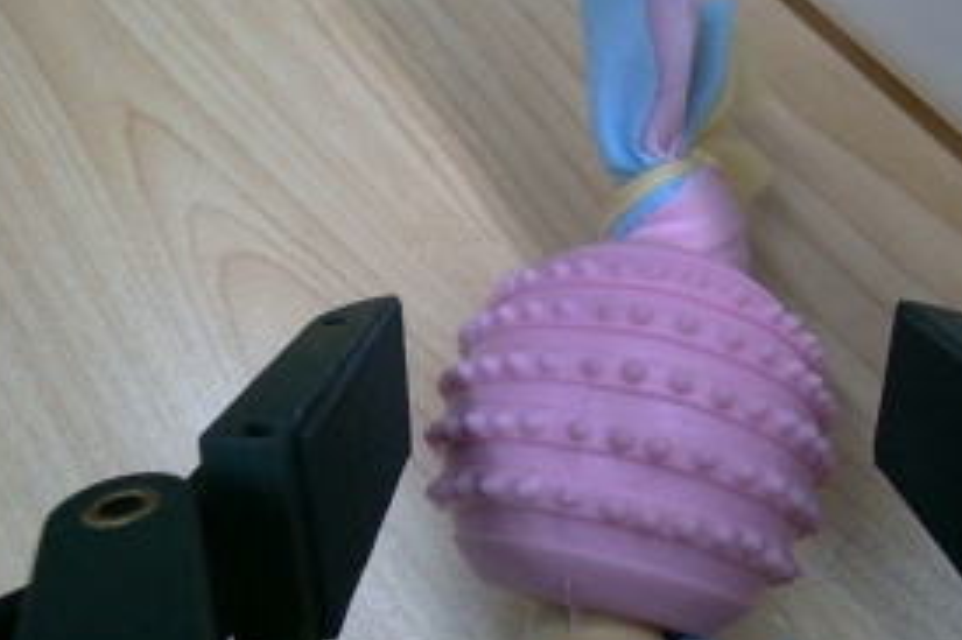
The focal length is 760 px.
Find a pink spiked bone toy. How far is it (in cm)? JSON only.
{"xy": [627, 438], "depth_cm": 8.3}
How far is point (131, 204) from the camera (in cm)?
16.5
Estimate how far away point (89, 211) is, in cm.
16.5
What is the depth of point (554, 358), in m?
0.09
